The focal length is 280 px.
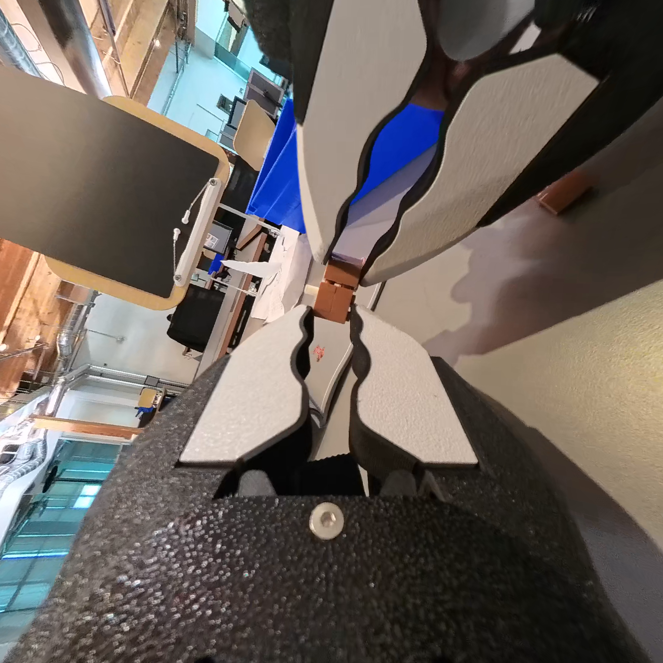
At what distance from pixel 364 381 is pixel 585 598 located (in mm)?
57

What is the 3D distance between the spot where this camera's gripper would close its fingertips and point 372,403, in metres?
0.074

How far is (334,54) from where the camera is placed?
0.076 meters

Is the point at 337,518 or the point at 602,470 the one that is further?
the point at 602,470

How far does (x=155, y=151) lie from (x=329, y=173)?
584 mm

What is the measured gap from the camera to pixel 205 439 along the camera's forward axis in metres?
0.067

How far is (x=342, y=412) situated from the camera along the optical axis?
229mm

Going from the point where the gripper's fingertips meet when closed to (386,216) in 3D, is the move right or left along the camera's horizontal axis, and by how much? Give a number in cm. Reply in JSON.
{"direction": "right", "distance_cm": 5.4}

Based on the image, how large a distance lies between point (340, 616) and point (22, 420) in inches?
275.57

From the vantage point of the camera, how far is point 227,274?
415.2 cm

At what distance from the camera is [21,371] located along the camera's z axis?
4.950m

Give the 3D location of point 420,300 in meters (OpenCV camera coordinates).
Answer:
(0.062, -0.021, 0.195)

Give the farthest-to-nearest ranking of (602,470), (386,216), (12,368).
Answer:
1. (12,368)
2. (386,216)
3. (602,470)

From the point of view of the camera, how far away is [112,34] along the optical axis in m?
3.905

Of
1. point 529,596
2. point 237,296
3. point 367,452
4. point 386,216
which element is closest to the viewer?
point 529,596

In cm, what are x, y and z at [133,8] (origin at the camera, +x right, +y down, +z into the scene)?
(-332.7, -543.6, 468.1)

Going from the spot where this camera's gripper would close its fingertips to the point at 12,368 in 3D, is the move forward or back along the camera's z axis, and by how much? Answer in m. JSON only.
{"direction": "forward", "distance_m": 4.680}

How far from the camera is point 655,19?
59 mm

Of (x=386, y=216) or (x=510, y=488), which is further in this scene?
(x=386, y=216)

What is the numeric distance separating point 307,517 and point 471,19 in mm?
137

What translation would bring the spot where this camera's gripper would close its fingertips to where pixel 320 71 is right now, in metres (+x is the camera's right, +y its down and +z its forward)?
(-0.002, -0.063, -0.064)

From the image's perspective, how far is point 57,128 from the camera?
19.20 inches

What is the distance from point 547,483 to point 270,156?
1.641 ft

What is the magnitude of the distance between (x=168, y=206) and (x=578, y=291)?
2.007 ft

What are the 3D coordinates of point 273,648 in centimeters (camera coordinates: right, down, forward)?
(-0.8, 4.2, 3.7)

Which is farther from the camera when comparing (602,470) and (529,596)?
(602,470)

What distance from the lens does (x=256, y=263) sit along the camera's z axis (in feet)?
1.528
